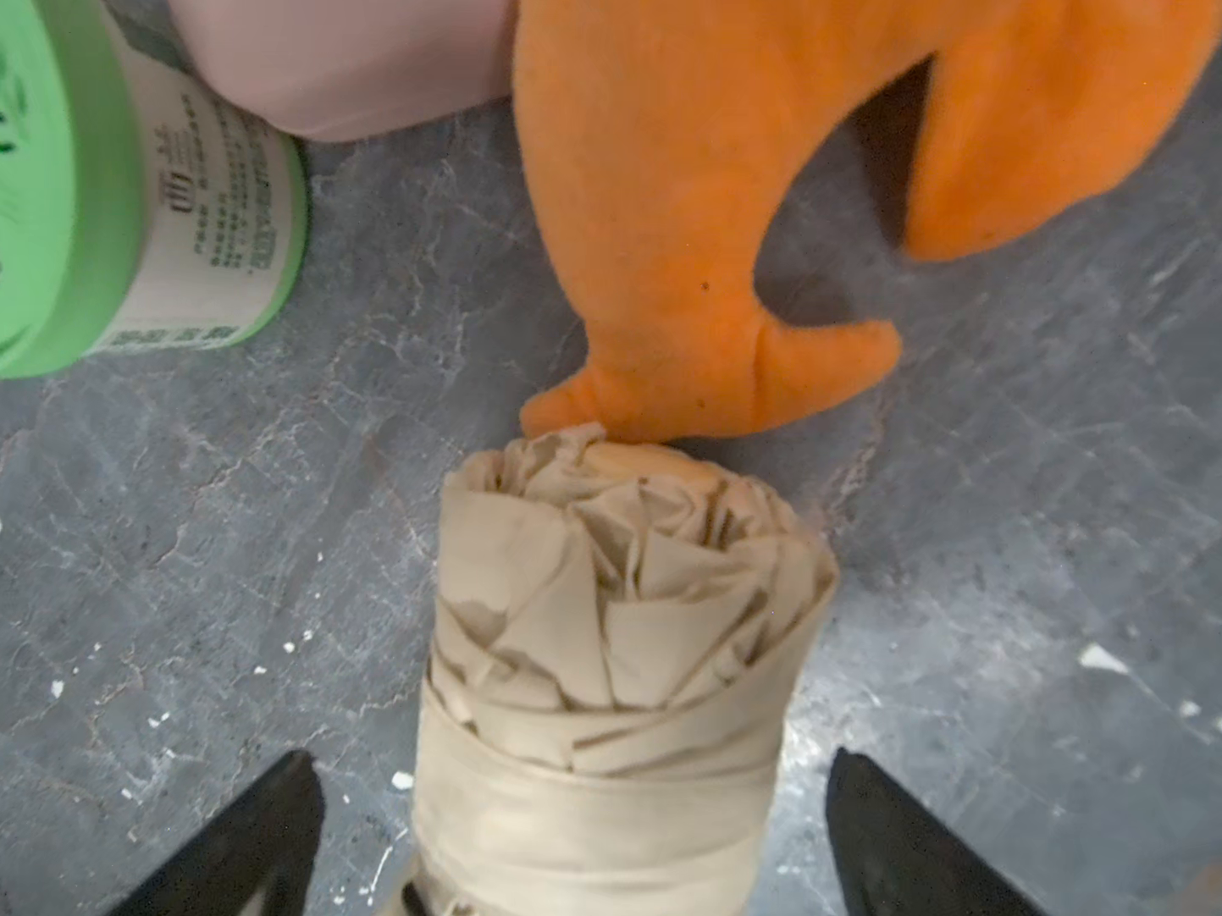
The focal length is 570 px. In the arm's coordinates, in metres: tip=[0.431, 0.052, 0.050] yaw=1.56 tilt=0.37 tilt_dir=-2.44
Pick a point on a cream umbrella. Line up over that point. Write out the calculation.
Cream umbrella: at (638, 581)
Going straight down, the gripper lands at: (587, 777)
Gap right in the image ≈ 0.009 m
Gap up in the image ≈ 0.036 m
Image right, in the arm's axes = (cos(yaw), sin(yaw)) = (cos(1.56), sin(1.56)) = (0.011, 1.000)
Image up, in the arm's axes = (-sin(yaw), cos(yaw)) = (-1.000, 0.011)
Move = gap right × image right + gap up × image up = 0.009 × (0.011, 1.000) + 0.036 × (-1.000, 0.011) = (-0.036, 0.009) m
Target = tip + move = (0.431, 0.052) + (-0.036, 0.009) = (0.395, 0.061) m
Length of the move = √((-0.036)² + 0.009²) = 0.037 m
Lined up already (within 0.02 m)? 0.037 ≥ 0.02, so no
